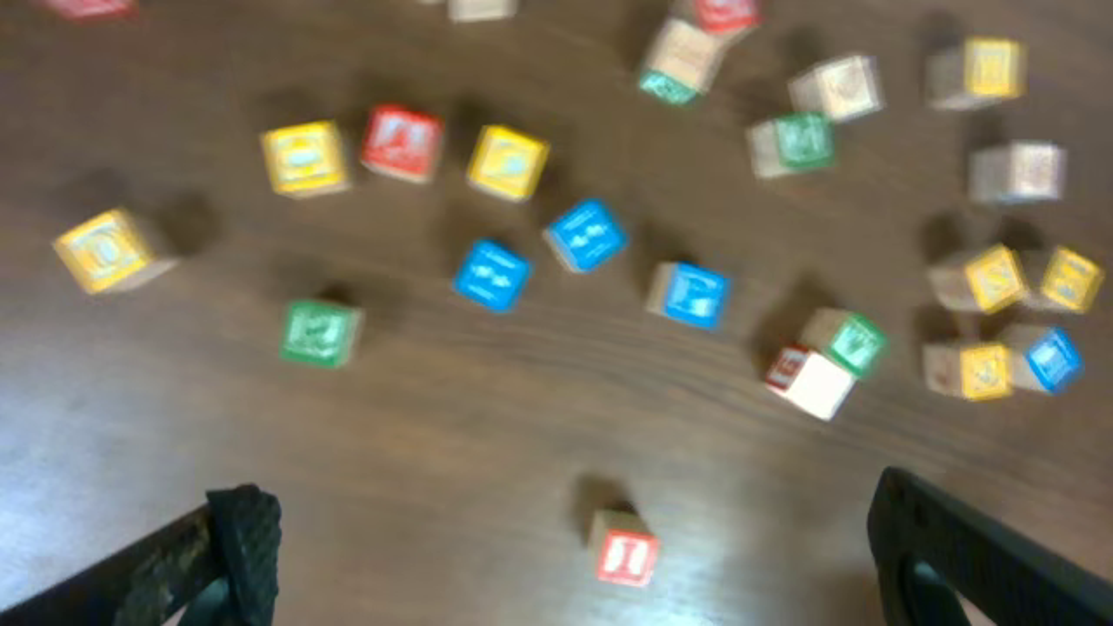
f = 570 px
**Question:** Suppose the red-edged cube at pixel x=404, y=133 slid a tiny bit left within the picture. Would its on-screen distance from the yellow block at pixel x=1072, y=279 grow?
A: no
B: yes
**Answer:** B

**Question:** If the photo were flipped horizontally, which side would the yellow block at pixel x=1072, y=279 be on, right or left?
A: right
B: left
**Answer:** B

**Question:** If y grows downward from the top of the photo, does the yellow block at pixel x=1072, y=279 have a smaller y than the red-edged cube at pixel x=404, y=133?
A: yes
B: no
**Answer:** B

